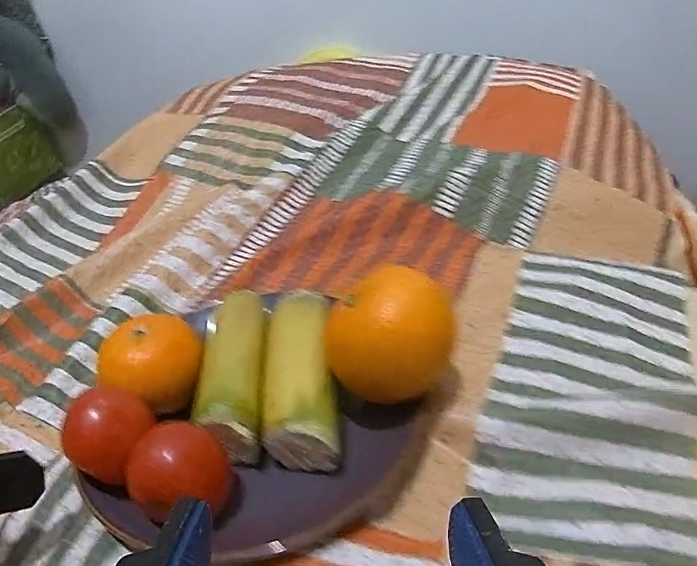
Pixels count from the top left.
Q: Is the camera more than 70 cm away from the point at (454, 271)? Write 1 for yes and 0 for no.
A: 0
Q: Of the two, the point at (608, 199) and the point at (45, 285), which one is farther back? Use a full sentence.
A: Measured from the camera, the farther of the point at (608, 199) and the point at (45, 285) is the point at (608, 199).
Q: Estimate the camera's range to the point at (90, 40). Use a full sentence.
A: The camera is separated from the point at (90, 40) by 134.3 cm.
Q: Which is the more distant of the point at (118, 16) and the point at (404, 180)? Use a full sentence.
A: In this photo, of the point at (118, 16) and the point at (404, 180), the more distant one is the point at (118, 16).
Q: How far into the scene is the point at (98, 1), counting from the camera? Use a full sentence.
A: The distance between the lens and the point at (98, 1) is 126.2 cm.
